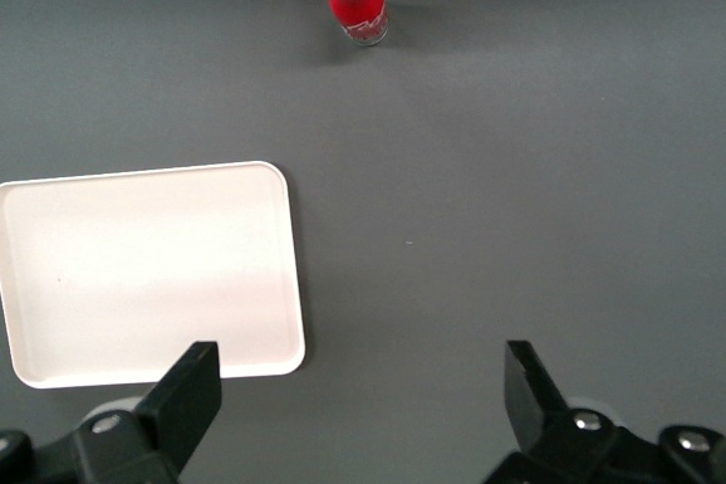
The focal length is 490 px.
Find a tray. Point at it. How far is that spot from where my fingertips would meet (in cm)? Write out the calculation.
Where the fingertips would meet: pixel (357, 349), depth ≈ 15.5 cm
Tray: pixel (128, 267), depth ≈ 59.5 cm
Ahead = object depth − fingertip depth = 59.5 − 15.5 = 44.0 cm
Right of the fingertips ≈ -31.0 cm
Down from the fingertips ≈ 5.1 cm
Total distance = √(ahead² + right² + down²) = √(44.0² + (-31.0)² + 5.1²) = 54.1 cm
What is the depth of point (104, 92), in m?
0.576
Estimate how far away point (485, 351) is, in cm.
59.4
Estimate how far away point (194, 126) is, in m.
0.577
